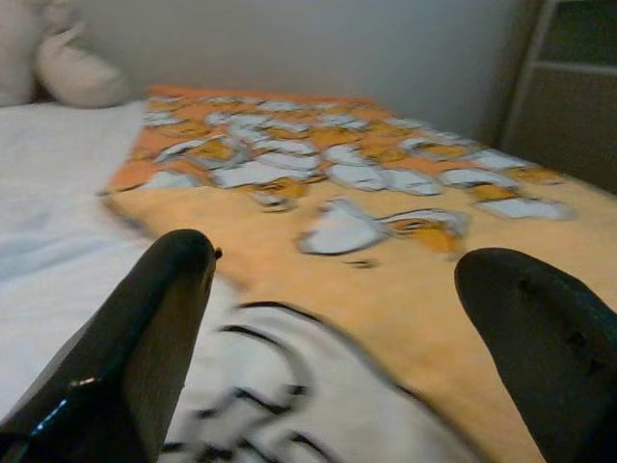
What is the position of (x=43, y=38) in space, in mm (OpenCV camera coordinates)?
(-678, -487, 997)

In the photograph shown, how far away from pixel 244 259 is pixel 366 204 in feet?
0.822

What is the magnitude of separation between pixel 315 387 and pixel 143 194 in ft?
1.113

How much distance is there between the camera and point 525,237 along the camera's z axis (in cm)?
51.3

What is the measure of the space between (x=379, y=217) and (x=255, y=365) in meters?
0.313

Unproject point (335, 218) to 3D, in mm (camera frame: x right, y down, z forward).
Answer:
(29, -10, 433)

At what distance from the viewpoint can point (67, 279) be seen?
374 millimetres

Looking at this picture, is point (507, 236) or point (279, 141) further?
point (279, 141)

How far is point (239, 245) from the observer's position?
399 mm

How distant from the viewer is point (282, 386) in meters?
0.269

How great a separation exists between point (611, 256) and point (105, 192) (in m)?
0.681

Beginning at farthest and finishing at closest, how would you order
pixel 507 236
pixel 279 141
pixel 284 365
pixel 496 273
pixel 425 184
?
pixel 279 141 > pixel 425 184 > pixel 507 236 > pixel 284 365 > pixel 496 273

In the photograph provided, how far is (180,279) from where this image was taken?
79mm

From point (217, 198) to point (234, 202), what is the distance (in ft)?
0.071

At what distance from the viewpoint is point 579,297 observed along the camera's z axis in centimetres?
7.0

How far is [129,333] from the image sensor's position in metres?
0.060

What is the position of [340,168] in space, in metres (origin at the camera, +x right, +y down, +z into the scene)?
(0.060, -0.110, 0.723)

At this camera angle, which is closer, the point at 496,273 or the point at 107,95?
the point at 496,273

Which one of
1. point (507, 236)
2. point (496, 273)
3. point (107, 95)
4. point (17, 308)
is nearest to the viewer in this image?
point (496, 273)

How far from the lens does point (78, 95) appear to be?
101.4 centimetres

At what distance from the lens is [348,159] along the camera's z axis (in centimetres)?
77.4

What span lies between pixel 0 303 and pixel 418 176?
626mm
